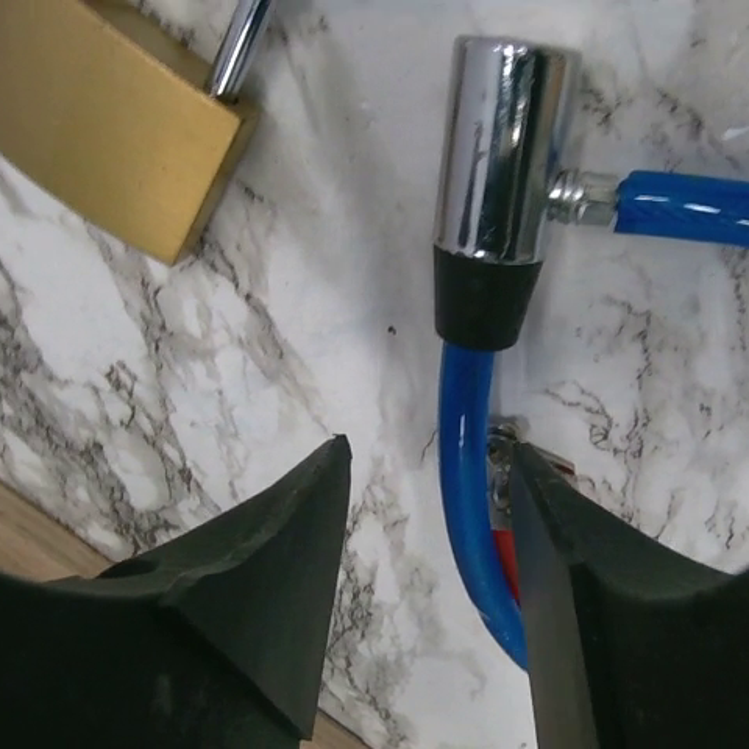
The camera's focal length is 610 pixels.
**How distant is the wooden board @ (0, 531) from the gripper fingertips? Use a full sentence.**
The wooden board is located 19.9 cm from the end effector's fingertips.

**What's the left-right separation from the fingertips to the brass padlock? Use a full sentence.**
The off-center distance of the brass padlock from the gripper centerline is 6.9 cm left.

